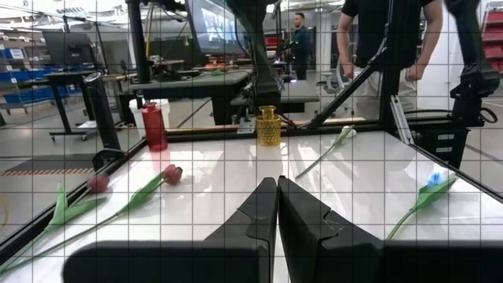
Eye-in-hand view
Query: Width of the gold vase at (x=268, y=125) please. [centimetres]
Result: around 5.9 cm
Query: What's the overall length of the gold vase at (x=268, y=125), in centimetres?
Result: around 9.5 cm
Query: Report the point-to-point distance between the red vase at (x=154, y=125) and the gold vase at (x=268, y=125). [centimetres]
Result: around 31.7 cm
